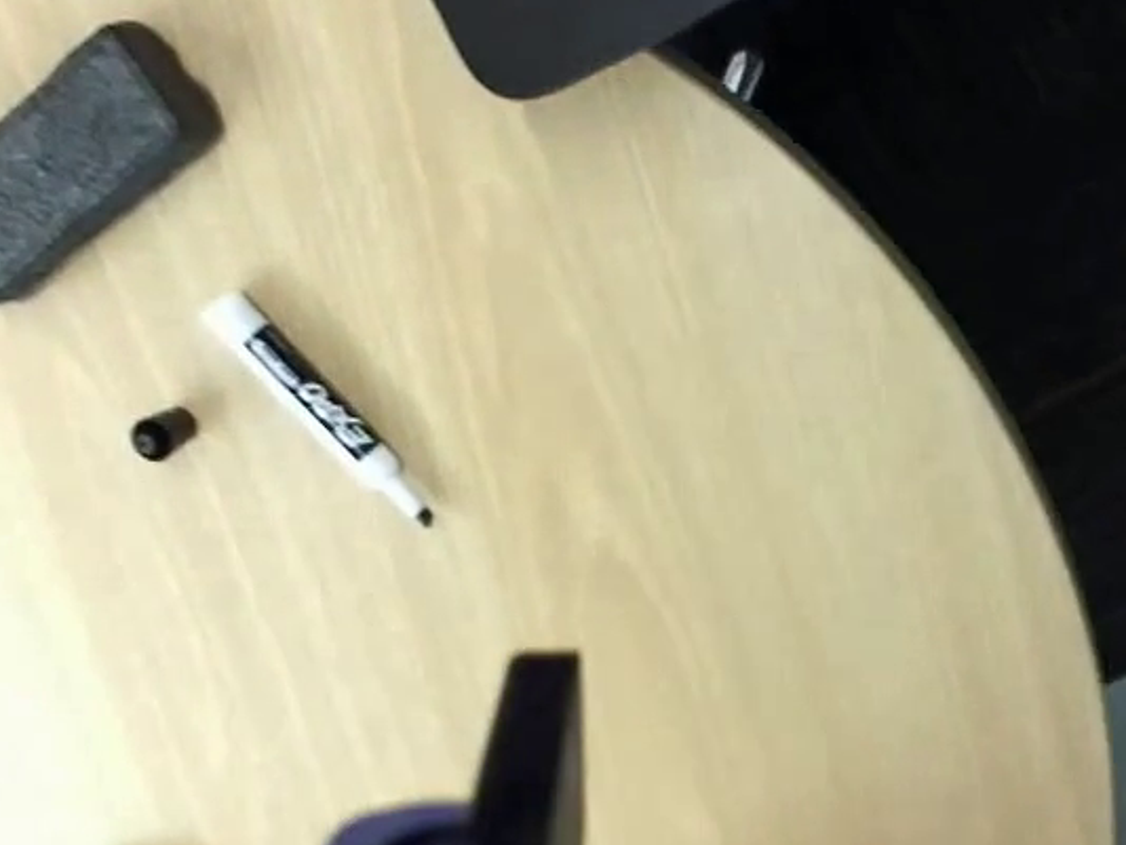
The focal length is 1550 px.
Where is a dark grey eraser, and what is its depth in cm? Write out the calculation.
Position in the image: (64, 165)
Edge pixels: (10, 109), (110, 223)
Size in pixels = sqrt((110 - 10)^2 + (223 - 109)^2) = 152 px
Real size ≈ 5.5 cm
Depth = focal length * real size / size in pixels = 1550 * 5.5 / 152 = 56.1 cm
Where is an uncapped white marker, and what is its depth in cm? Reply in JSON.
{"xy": [319, 407], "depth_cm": 61.2}
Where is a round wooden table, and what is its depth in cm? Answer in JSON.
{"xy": [734, 407], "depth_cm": 59.2}
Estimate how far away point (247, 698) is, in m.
0.678
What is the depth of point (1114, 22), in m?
1.170
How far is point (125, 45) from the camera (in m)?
0.562
